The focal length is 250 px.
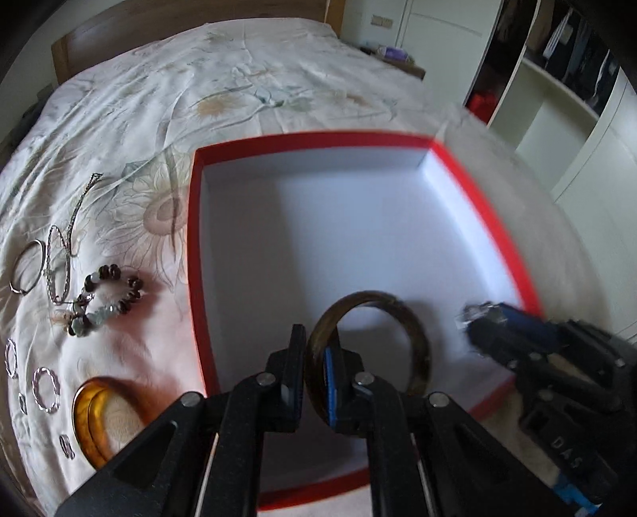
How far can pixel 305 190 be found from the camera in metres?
0.181

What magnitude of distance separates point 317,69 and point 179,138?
0.365m

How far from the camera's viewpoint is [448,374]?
0.422 feet

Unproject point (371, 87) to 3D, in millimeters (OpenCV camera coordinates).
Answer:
(103, -328, 348)

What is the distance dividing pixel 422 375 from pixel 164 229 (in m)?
0.198

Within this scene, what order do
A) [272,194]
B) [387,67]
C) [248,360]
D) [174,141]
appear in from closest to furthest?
1. [248,360]
2. [272,194]
3. [174,141]
4. [387,67]

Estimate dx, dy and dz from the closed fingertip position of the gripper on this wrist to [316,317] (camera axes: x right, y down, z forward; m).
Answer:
(0.001, -0.006, 0.007)

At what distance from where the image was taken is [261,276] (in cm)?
14.5

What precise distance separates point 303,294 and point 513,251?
0.155 metres

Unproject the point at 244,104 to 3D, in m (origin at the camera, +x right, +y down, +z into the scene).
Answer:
(-0.094, -0.216, 0.262)

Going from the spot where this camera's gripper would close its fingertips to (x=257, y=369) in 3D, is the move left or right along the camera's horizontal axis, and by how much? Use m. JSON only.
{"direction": "left", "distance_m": 0.030}

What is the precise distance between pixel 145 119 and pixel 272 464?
0.424 m

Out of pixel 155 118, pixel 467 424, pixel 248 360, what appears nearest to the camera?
pixel 467 424

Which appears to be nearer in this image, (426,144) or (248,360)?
(248,360)

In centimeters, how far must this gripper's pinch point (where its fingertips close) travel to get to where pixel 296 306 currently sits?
1.9

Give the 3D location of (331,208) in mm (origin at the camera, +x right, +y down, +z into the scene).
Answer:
(12, -43, 176)

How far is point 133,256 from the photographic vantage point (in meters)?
0.141

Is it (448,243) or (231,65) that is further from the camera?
(231,65)

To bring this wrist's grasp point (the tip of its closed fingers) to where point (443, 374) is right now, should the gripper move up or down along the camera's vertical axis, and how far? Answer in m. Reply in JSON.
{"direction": "down", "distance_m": 0.032}

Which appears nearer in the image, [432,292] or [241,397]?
[241,397]

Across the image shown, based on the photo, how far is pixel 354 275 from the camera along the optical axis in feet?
0.507

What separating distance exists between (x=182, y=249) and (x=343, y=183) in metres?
0.132

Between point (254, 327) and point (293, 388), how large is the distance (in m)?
0.060

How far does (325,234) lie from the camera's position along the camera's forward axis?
16.6 centimetres

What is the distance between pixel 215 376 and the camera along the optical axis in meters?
0.095

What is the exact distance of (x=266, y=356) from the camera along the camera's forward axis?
0.403 ft

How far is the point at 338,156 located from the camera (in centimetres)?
17.9
